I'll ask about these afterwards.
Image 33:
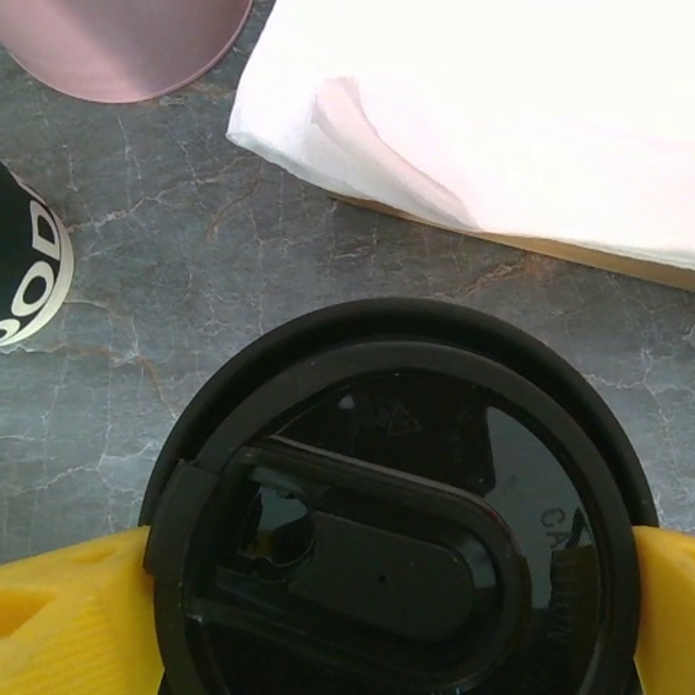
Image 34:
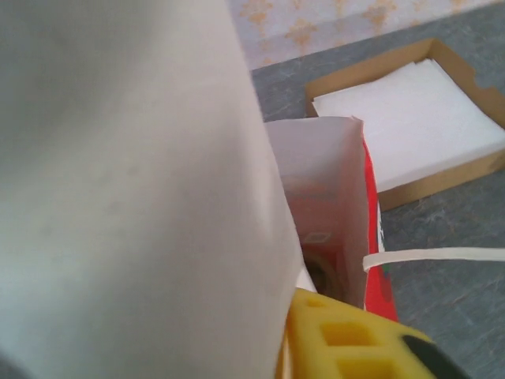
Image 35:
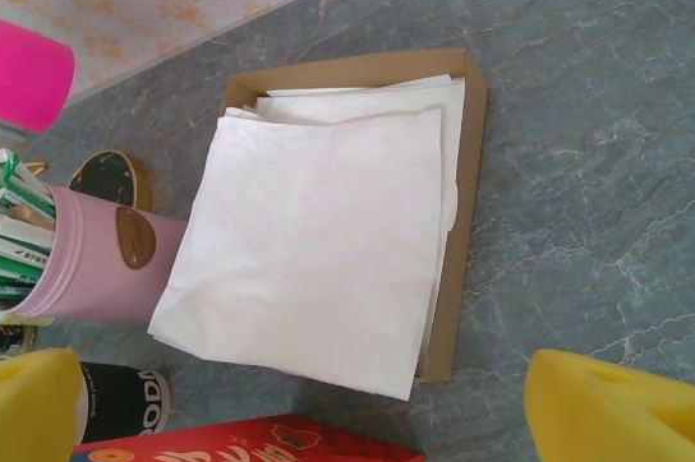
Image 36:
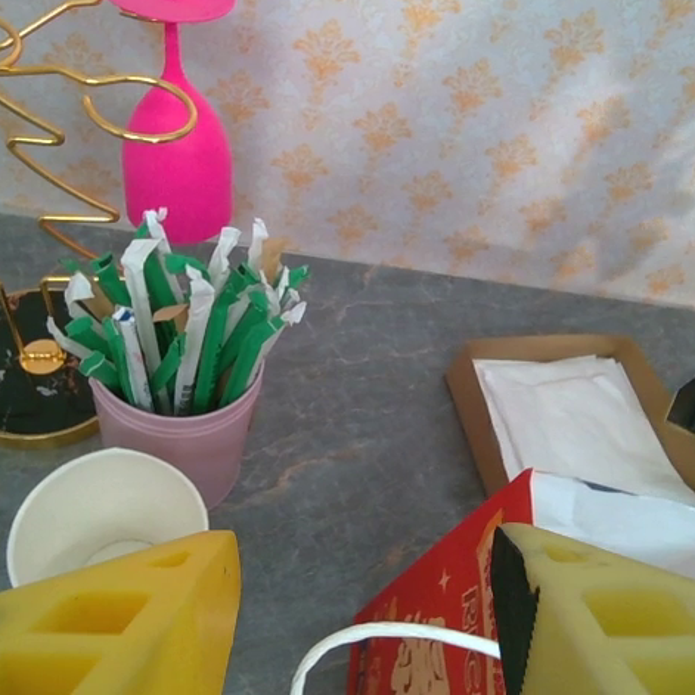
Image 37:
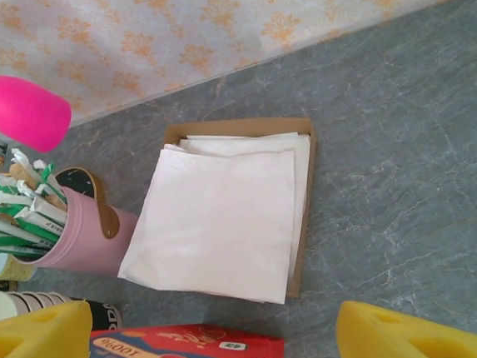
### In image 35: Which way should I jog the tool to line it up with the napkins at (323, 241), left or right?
Right.

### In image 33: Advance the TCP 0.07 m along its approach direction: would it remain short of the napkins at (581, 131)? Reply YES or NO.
YES.

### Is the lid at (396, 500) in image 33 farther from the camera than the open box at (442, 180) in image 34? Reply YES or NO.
NO.

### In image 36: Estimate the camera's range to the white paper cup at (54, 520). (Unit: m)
Approximately 0.292 m.

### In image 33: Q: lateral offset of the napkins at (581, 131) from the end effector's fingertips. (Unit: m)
Right 0.052 m.

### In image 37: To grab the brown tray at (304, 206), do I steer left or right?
Right.

